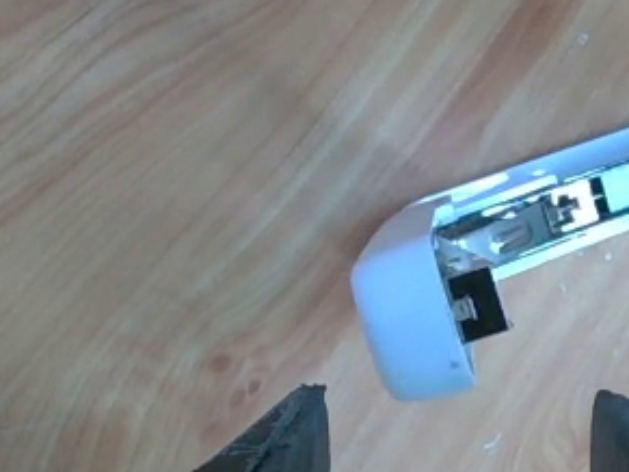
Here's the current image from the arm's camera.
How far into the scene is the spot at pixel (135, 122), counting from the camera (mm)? roughly 261 mm
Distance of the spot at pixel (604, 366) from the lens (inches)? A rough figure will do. roughly 11 in
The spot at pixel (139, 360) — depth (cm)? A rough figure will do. roughly 26 cm
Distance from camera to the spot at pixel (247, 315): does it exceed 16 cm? yes
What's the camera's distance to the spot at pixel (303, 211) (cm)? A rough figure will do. roughly 27 cm
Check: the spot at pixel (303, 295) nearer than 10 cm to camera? no
